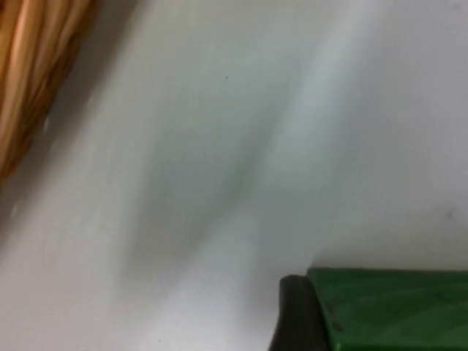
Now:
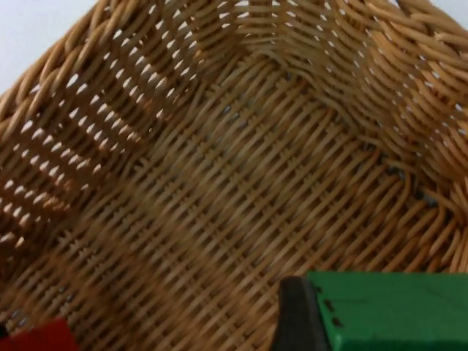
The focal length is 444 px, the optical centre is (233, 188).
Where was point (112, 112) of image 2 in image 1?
out of view
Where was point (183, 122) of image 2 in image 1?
out of view
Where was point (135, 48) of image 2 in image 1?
out of view
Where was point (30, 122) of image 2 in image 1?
out of view
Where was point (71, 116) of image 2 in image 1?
out of view
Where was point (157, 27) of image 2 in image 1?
out of view
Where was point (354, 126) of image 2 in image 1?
out of view
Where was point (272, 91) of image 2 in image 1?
out of view
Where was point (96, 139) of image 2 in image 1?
out of view
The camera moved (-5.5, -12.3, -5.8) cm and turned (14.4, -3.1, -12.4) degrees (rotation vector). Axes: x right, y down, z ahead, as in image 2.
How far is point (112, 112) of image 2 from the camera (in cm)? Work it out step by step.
In image 1: out of view, so can't triangulate
Estimated depth ≈ 19.3 cm
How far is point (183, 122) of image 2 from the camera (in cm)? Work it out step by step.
In image 1: out of view, so can't triangulate
Estimated depth ≈ 21.2 cm
